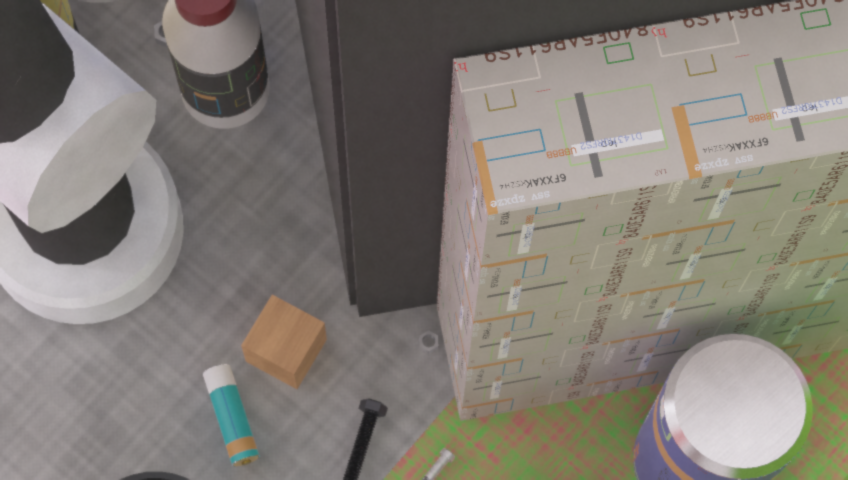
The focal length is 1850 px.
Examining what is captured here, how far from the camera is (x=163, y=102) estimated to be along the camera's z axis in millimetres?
993

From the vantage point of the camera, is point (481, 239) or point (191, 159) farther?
point (191, 159)

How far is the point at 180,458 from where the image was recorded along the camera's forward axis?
0.929m

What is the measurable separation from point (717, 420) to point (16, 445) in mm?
354

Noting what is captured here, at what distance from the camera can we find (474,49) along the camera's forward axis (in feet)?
2.195

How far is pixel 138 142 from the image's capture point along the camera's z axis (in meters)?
0.824

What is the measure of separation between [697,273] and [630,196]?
0.393ft

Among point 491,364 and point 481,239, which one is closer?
point 481,239

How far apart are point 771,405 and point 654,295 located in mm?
80

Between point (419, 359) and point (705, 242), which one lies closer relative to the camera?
point (705, 242)

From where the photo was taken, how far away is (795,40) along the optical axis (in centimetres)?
67.1

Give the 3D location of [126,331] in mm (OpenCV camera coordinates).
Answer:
(-153, 47, 951)

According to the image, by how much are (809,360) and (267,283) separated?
0.282 m

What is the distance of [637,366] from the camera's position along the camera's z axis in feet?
2.955

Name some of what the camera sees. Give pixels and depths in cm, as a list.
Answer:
- can [726, 414]: 81.6 cm
- battery [231, 415]: 92.2 cm

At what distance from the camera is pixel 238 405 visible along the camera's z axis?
36.46 inches

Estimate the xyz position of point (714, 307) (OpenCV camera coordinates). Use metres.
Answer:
(0.129, 0.030, 0.825)

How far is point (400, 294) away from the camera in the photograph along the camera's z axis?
931mm
